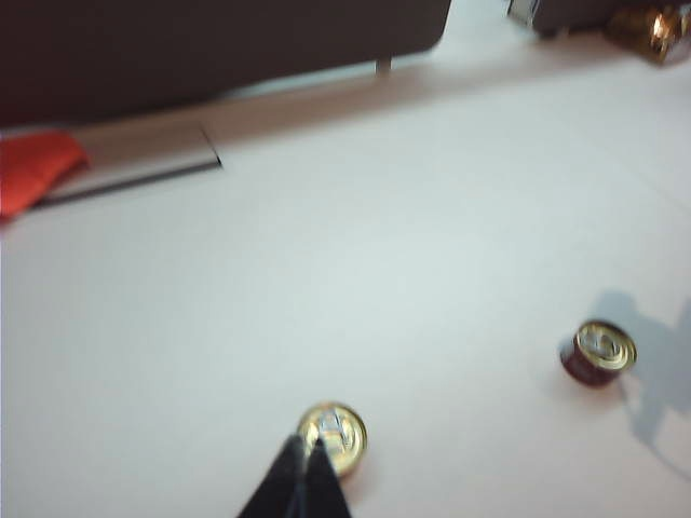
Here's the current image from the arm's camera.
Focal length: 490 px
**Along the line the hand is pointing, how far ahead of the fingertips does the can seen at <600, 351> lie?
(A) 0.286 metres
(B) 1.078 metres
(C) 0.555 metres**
(A)

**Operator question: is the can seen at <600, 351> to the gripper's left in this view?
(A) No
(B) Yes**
(A)

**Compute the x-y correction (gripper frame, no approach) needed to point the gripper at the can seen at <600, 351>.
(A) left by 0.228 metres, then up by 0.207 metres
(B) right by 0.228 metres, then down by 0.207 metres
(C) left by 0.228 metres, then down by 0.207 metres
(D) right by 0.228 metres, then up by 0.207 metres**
(B)

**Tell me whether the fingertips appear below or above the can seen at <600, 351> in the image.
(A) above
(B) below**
(B)

